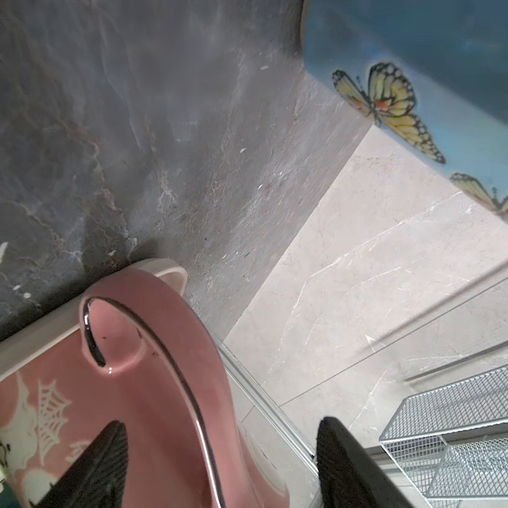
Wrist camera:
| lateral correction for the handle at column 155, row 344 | left |
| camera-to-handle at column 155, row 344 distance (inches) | 4 |
